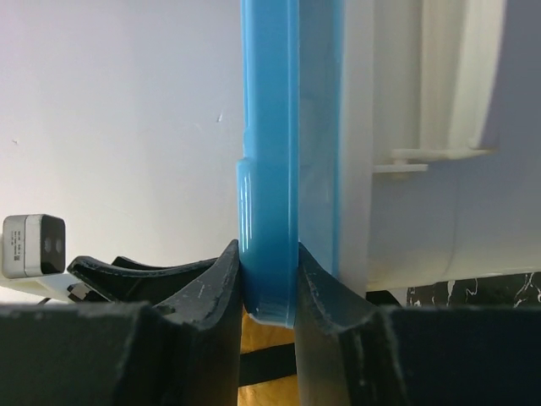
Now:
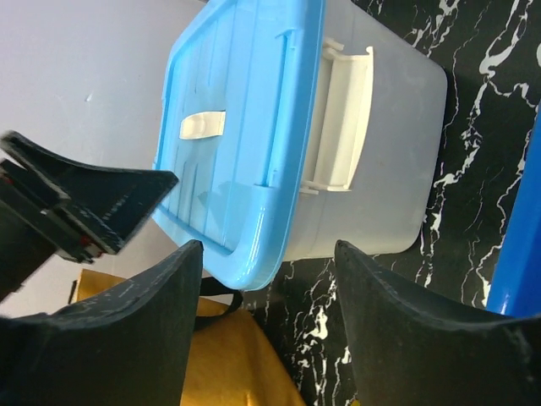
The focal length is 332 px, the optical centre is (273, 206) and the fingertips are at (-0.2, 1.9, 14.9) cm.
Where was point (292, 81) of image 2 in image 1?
out of view
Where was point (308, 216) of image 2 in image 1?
[420, 211]
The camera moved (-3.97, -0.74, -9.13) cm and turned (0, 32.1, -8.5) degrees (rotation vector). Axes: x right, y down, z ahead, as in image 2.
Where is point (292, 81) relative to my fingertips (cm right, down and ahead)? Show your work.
Match in image 1: out of view, so can't triangulate
Estimated depth ≈ 18.6 cm
Right of the camera = (x − centre x) × depth / focal length = (292 − 273) × 18.6 / 332 = 1.1 cm
Down from the camera = (y − centre y) × depth / focal length = (81 − 206) × 18.6 / 332 = -7.0 cm
Offset = (right, down, depth) − fingertips = (1.1, -7.0, 18.6) − (-0.2, 1.9, 14.9) = (1.3, -8.9, 3.7) cm
Is that point where the fingertips would close? no
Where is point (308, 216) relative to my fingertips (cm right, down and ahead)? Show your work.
Match in image 1: (420, 211)
Lens distortion: small
Without the rotation = (420, 211) rotated by (0, -32.1, 8.5) degrees = (224, 217)
Disparity in x = 224 − 308 = -84 px
Pixels from centre = 224 − 273 = -49 px
Depth = (focal length × move right − pixels from centre × move ahead) / disparity = (332 × (-3.97) − (-49) × (-9.13)) / (-84) = (-1318.04 − 447.37) / (-84) = -1765.41 / (-84) = 21.0 cm
Right of the camera = (x − centre x) × depth / focal length = (308 − 273) × 21.0 / 332 = 2.2 cm
Down from the camera = (y − centre y) × depth / focal length = (216 − 206) × 21.0 / 332 = 0.6 cm
Offset = (right, down, depth) − fingertips = (2.2, 0.6, 21.0) − (-0.2, 1.9, 14.9) = (2.4, -1.3, 6.1) cm
Is that point where the fingertips would close? no
